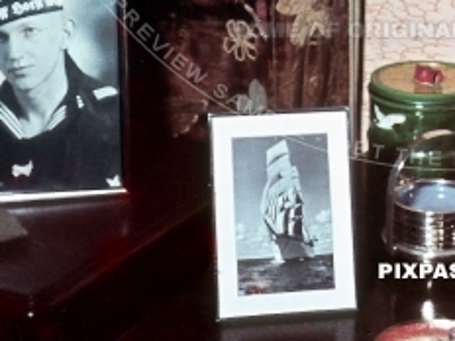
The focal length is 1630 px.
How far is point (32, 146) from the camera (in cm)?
153.5
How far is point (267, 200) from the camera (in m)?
1.462
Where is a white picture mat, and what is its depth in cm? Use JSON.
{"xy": [230, 216], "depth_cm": 145.5}
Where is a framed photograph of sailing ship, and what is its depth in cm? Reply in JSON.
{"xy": [283, 212], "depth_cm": 146.3}
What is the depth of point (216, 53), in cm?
171.8
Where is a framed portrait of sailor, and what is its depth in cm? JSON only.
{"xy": [30, 75], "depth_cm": 153.6}
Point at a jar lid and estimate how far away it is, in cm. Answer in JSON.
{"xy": [426, 83], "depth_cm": 163.8}
